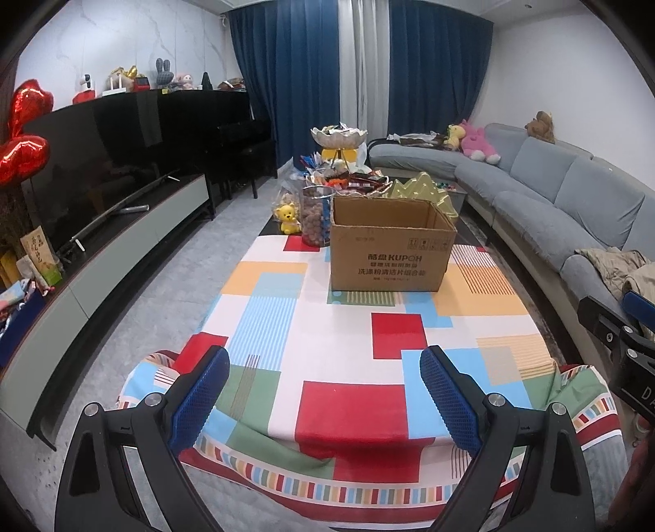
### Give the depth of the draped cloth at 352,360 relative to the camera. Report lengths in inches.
Approximately 15 inches.

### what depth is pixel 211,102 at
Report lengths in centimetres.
165 centimetres or so.

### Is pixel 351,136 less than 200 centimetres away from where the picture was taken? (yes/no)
yes

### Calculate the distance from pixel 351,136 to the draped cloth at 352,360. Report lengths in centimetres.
I'd say 66 centimetres.

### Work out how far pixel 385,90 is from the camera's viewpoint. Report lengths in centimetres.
Pixel 385,90 sits about 215 centimetres away.

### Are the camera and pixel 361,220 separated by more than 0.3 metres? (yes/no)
yes

